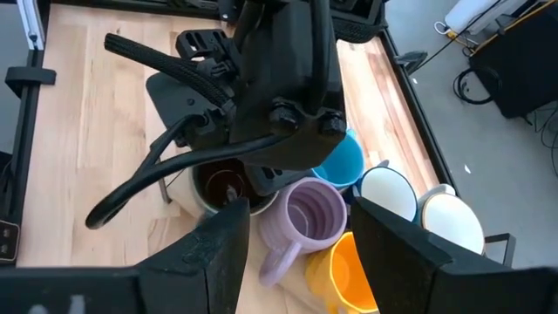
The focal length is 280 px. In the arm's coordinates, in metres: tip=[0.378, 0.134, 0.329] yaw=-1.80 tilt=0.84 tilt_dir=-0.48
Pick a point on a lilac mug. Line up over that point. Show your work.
Lilac mug: at (302, 221)
Spot straight below the gripper: (221, 270)
Gap right in the image ≈ 0.102 m
Gap up in the image ≈ 0.062 m
Image right, in the arm's axes = (cos(yaw), sin(yaw)) = (cos(-1.80), sin(-1.80)) = (-0.227, -0.974)
Image up, in the arm's axes = (-sin(yaw), cos(yaw)) = (0.974, -0.227)
Move = gap right * image right + gap up * image up = 0.102 * (-0.227, -0.974) + 0.062 * (0.974, -0.227) = (0.037, -0.113) m
Target = tip + move = (0.378, 0.134) + (0.037, -0.113) = (0.415, 0.021) m
Distance to move = sqrt(0.037^2 + (-0.113)^2) = 0.119 m
Lined up to begin with (within 0.02 m)? 0.119 >= 0.02, so no
